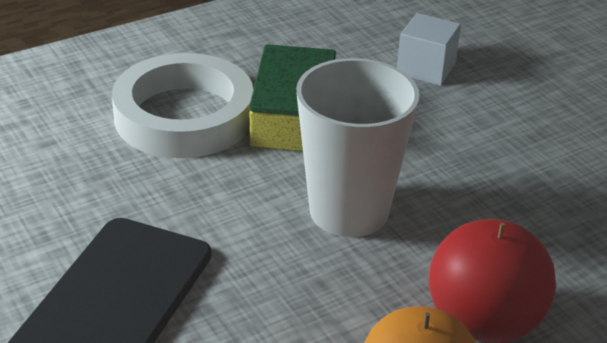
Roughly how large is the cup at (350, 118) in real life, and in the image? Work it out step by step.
True size: about 11.6 cm
Endpoints: (322, 229), (366, 59)
Apparent size = sqrt((366 - 322)^2 + (229 - 59)^2) = 176 px
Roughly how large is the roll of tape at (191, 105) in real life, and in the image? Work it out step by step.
True size: about 9.9 cm
Endpoints: (113, 105), (249, 105)
Apparent size = 249 - 113 = 136 px
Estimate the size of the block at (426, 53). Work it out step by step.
True size: about 5.2 cm
Endpoints: (420, 80), (435, 18)
Apparent size = sqrt((435 - 420)^2 + (80 - 18)^2) = 64 px
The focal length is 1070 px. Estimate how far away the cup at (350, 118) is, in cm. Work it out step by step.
Distance = focal length * true size / apparent size = 1070 * 11.6 / 176 = 70.5 cm
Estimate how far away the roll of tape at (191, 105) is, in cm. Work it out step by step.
Distance = focal length * true size / apparent size = 1070 * 9.9 / 136 = 77.9 cm
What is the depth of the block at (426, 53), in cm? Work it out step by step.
Distance = focal length * true size / apparent size = 1070 * 5.2 / 64 = 86.9 cm
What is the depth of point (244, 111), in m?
0.785
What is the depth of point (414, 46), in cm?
84.9
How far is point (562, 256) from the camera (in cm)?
70.5
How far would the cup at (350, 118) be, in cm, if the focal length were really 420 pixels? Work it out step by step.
Distance = focal length * true size / apparent size = 420 * 11.6 / 176 = 27.7 cm
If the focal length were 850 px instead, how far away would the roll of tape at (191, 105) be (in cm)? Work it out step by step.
Distance = focal length * true size / apparent size = 850 * 9.9 / 136 = 61.9 cm
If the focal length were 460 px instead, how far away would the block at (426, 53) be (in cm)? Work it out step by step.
Distance = focal length * true size / apparent size = 460 * 5.2 / 64 = 37.4 cm
